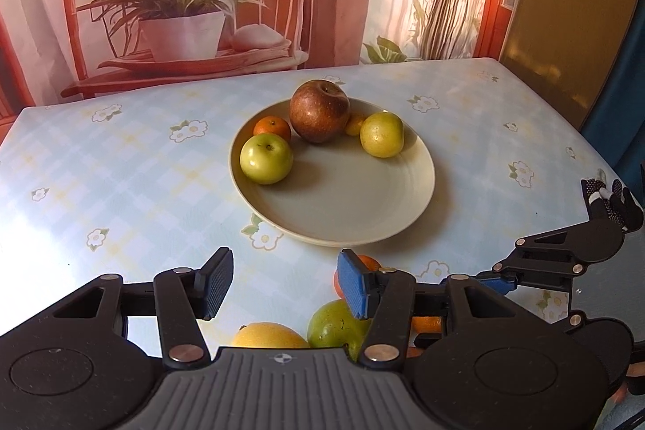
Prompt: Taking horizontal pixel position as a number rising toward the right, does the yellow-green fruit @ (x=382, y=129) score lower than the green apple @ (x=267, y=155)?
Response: no

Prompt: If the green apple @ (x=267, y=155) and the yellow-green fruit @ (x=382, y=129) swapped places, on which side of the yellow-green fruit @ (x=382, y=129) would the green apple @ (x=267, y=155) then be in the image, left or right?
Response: right

